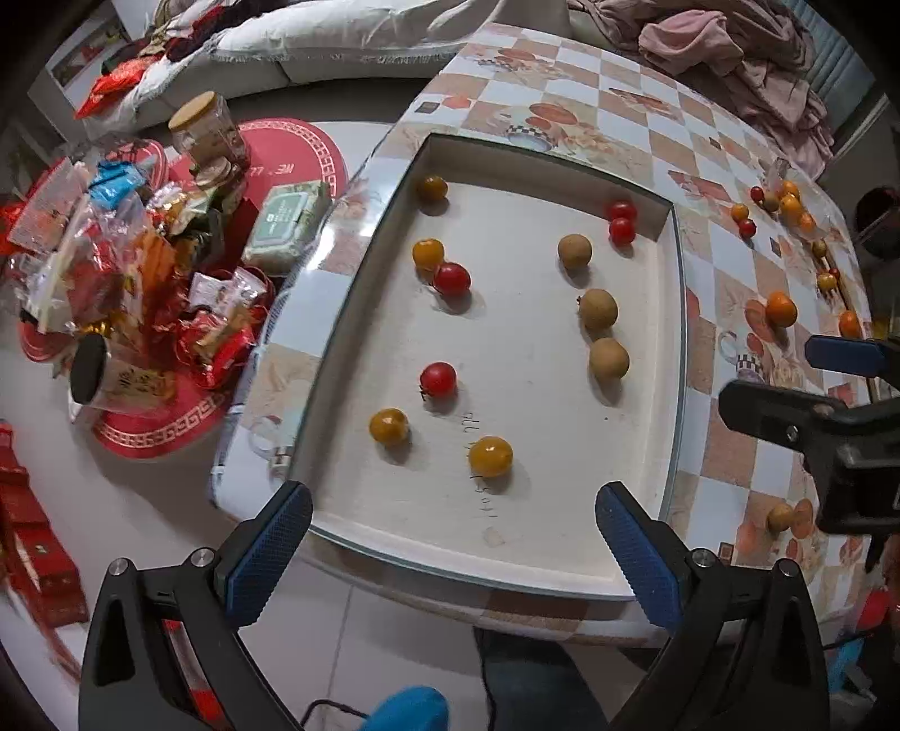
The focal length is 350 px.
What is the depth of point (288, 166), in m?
0.50
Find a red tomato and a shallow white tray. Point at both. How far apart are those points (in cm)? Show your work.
Red tomato: pixel (439, 377), depth ≈ 19.3 cm
Shallow white tray: pixel (523, 531), depth ≈ 18.8 cm
Offset in the image plane ≈ 10.3 cm
Depth offset = 19.3 − 18.8 = 0.5 cm
Distance = √(offset in the image plane² + depth offset²) = √(10.3² + 0.5²) = 10.3 cm
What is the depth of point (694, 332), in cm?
22.6
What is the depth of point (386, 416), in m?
0.18
